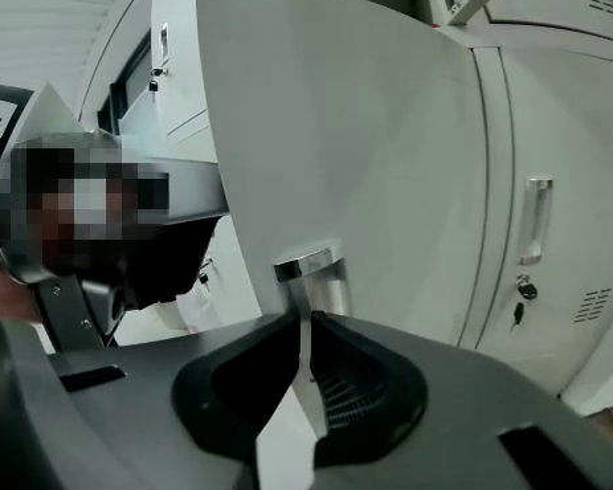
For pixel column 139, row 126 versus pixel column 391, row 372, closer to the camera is pixel column 391, row 372.
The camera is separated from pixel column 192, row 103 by 29 centimetres.
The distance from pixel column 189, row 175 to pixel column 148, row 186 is 2 centimetres.
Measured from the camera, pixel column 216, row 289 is 50 centimetres away.
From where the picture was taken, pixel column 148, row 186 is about 7 centimetres away.
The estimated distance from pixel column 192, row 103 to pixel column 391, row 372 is 46 centimetres.
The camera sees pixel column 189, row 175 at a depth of 8 centimetres.
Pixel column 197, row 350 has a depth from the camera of 7 centimetres.
